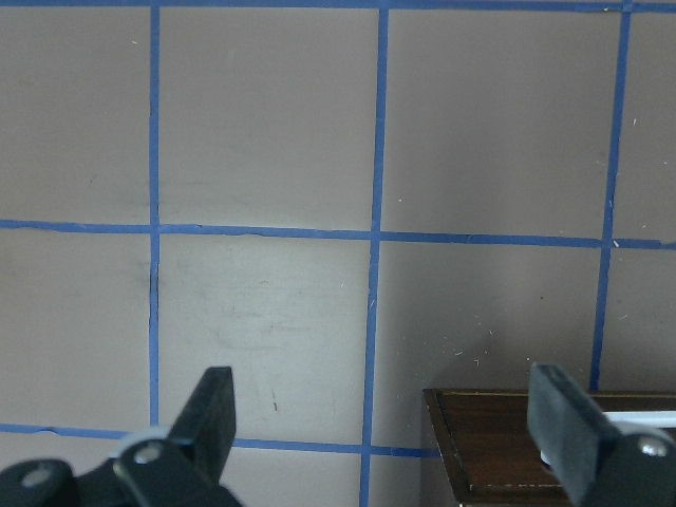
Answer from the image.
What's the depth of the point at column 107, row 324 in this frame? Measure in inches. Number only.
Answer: 21.6
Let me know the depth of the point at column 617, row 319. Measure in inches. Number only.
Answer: 20.4
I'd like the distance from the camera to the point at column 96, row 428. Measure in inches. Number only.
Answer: 22.0
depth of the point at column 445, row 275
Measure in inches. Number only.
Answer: 20.7
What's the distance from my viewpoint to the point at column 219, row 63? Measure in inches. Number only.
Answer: 20.4
